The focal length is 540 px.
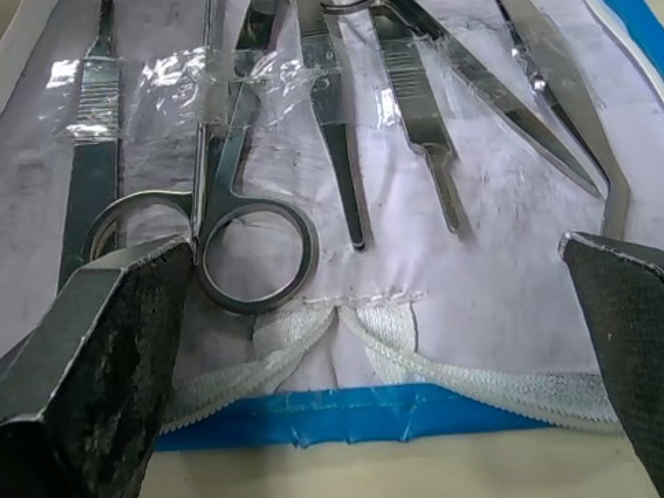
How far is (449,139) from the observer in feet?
0.37

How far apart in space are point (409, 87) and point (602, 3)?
7.4 centimetres

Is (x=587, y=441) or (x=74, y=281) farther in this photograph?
(x=587, y=441)

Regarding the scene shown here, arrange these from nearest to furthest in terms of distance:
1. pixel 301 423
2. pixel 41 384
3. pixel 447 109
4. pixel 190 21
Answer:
pixel 41 384 < pixel 301 423 < pixel 447 109 < pixel 190 21

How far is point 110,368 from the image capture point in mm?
65

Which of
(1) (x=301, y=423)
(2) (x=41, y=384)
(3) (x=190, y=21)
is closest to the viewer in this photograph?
(2) (x=41, y=384)

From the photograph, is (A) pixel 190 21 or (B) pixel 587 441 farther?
(A) pixel 190 21

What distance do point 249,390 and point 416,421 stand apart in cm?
2.8

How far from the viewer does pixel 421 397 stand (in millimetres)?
92

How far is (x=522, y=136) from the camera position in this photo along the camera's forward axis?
0.388 feet

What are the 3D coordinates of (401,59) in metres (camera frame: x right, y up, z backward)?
(0.017, 0.046, -0.129)

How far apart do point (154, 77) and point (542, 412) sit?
11.4cm

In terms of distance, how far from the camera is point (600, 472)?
88 mm

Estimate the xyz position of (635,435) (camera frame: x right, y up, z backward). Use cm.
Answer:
(4.3, -2.6, -7.8)

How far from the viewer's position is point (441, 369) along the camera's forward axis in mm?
92

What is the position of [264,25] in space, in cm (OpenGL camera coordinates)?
(-1.8, 6.1, -14.2)

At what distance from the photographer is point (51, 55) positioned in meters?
0.14

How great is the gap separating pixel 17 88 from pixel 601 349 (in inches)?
5.40

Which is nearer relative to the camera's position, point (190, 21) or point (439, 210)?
point (439, 210)

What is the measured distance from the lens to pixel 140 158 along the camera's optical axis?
117 mm

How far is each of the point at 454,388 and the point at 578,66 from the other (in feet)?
0.30

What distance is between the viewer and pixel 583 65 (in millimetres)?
135

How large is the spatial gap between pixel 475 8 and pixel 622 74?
44 millimetres
